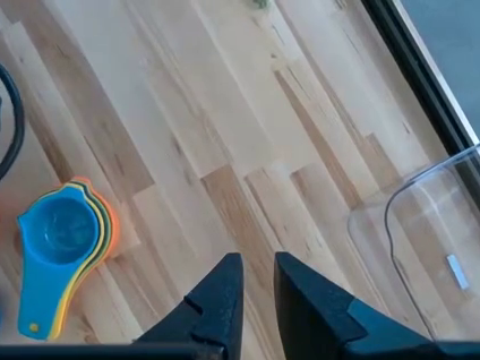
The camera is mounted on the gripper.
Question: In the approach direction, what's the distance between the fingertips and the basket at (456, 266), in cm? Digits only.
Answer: 28.0

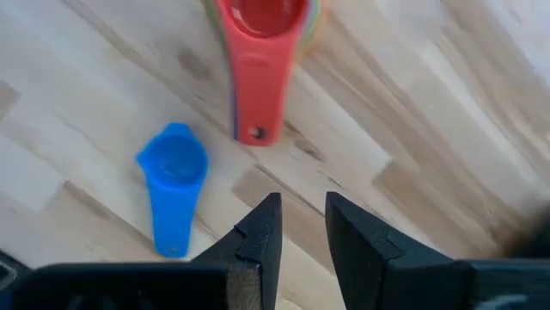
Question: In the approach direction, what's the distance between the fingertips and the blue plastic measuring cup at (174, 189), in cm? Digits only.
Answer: 12.2

